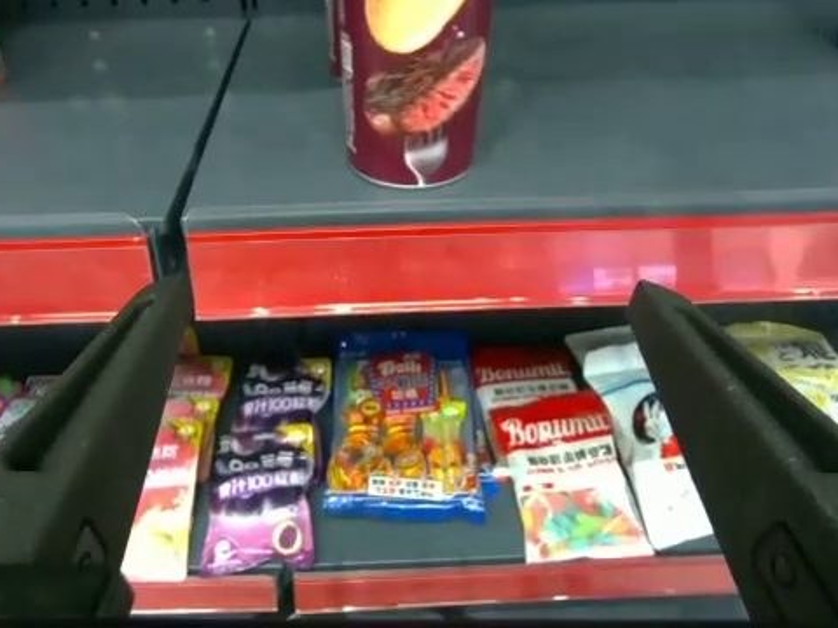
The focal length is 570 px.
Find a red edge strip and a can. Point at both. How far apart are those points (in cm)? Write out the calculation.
Red edge strip: pixel (344, 592), depth ≈ 56.0 cm
Can: pixel (414, 46), depth ≈ 23.0 cm
Difference across the image ≈ 37.7 cm
Depth difference = 56.0 − 23.0 = 33.0 cm
Straight-line distance = √(difference across the image² + depth difference²) = √(37.7² + 33.0²) = 50.1 cm
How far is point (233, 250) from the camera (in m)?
0.258
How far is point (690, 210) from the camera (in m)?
0.254
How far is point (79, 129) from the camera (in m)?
0.336
